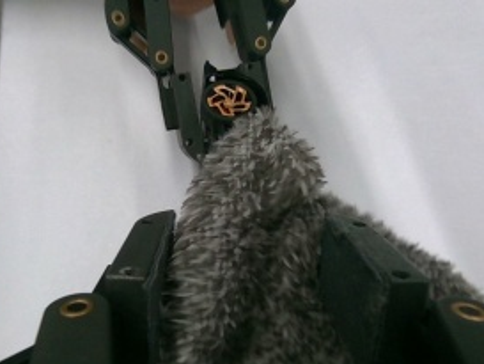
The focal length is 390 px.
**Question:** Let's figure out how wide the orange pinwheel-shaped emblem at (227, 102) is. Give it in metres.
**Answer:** 0.017 m.

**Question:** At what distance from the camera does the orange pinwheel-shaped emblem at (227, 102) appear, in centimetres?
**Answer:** 15.5 cm.

